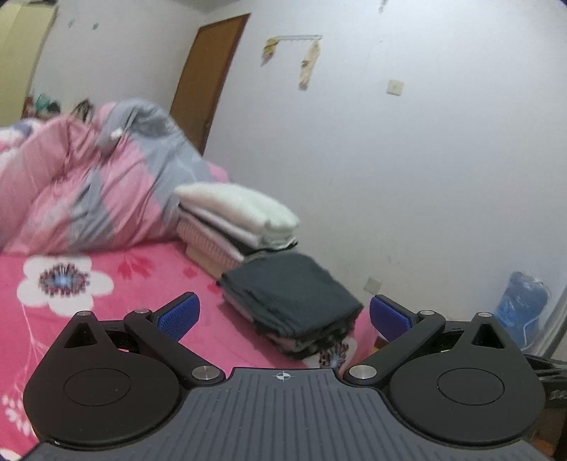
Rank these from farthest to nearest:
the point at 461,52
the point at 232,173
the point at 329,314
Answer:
the point at 232,173, the point at 461,52, the point at 329,314

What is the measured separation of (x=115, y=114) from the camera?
62.5 centimetres

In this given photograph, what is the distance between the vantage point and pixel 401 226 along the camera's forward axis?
1244 millimetres

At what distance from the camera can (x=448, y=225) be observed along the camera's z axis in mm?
1109

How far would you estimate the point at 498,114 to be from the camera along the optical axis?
89.0 centimetres

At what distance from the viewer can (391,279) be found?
1284 millimetres

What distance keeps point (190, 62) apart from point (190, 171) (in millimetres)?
2098

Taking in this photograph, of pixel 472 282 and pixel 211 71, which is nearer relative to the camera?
pixel 472 282

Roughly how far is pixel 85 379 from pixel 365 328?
72.6 cm

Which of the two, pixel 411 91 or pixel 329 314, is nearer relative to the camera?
pixel 329 314

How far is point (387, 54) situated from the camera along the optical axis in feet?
3.823

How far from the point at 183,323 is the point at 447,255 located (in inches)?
51.53

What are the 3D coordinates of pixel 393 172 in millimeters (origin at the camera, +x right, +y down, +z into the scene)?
(555, -312, 1242)

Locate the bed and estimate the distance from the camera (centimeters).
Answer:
(149, 284), 55.3 centimeters

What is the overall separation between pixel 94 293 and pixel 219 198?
1.196 feet

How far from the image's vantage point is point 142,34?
1744 mm

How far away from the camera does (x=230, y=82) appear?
183.5 cm

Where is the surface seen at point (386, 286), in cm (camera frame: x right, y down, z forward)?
(53.2, 27.2, 130.0)
